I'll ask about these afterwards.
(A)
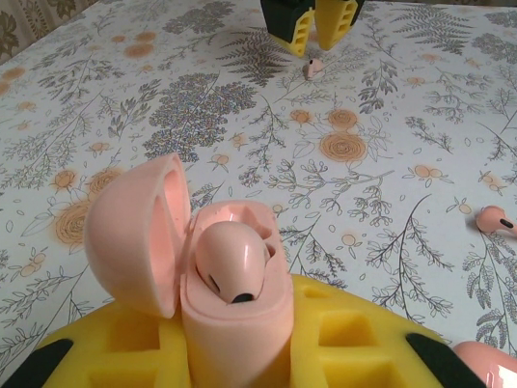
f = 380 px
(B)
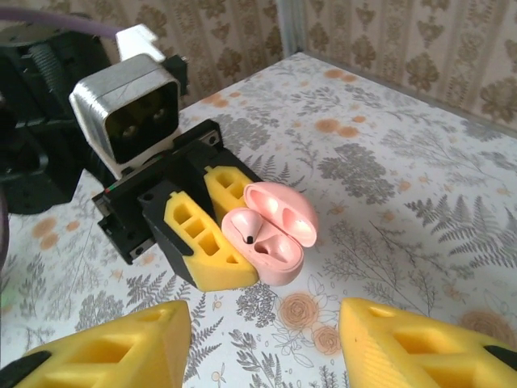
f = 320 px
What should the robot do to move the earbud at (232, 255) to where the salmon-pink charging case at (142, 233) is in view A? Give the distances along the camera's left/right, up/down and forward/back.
left: 1.4 cm; up: 0.5 cm; back: 0.5 cm
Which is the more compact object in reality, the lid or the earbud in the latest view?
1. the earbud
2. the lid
1
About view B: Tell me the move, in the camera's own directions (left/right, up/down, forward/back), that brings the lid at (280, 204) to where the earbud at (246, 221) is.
left: 1.7 cm; down: 0.9 cm; forward: 0.1 cm
